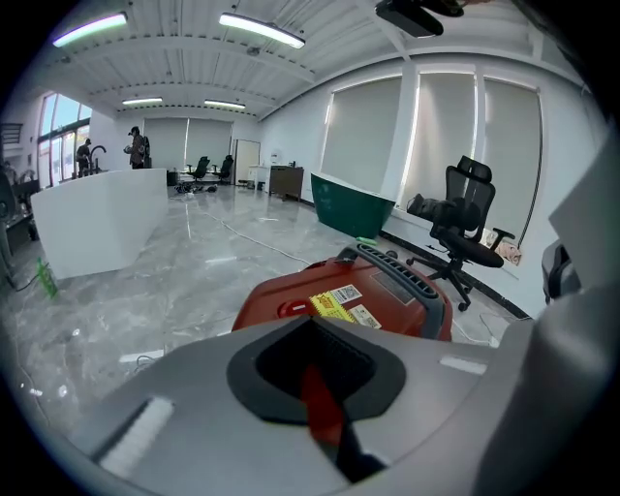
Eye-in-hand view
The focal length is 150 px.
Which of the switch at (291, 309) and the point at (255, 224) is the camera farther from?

the point at (255, 224)

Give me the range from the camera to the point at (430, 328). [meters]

0.092 m

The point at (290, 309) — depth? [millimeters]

127 mm

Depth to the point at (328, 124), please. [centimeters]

249.1 cm

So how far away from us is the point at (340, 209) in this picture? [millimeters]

1686 mm

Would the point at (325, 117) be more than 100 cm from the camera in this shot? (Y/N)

Y

